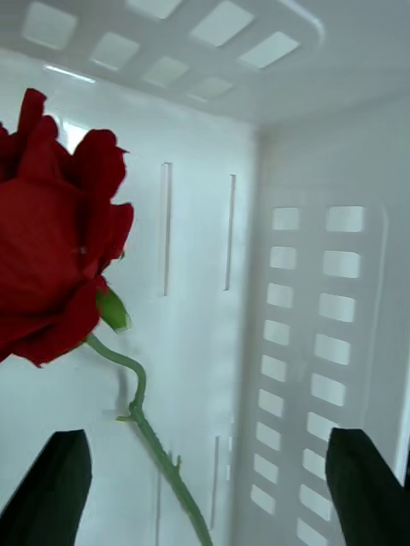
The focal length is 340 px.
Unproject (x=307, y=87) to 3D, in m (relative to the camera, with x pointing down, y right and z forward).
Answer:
(-0.091, 0.052, 0.162)

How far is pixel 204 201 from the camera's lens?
0.669ft

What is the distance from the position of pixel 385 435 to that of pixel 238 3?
206 millimetres

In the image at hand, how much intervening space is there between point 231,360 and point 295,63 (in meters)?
0.177

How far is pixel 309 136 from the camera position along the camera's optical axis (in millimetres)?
197

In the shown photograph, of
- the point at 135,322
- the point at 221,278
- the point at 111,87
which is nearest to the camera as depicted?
the point at 111,87

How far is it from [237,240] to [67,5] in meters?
0.148

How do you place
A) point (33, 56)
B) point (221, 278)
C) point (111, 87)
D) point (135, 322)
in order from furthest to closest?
1. point (221, 278)
2. point (135, 322)
3. point (111, 87)
4. point (33, 56)

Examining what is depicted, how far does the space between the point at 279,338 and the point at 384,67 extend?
0.156 metres

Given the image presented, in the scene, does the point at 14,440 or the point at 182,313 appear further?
the point at 182,313

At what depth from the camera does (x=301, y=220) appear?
20.6cm

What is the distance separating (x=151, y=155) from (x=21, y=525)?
0.160 meters

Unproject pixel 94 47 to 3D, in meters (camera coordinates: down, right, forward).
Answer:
(-0.091, -0.042, 0.133)

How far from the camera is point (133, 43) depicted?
13.0cm

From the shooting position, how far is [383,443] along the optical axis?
178 mm

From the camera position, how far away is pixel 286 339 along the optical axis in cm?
21.8

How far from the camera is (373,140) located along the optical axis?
0.171 m

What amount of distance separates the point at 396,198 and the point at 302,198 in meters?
0.055

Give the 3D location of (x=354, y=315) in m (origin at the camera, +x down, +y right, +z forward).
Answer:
(0.023, 0.085, 0.185)

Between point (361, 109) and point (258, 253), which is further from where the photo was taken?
point (258, 253)

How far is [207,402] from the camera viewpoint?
0.227 meters

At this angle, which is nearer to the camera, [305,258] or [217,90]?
[217,90]

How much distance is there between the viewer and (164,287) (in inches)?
7.67
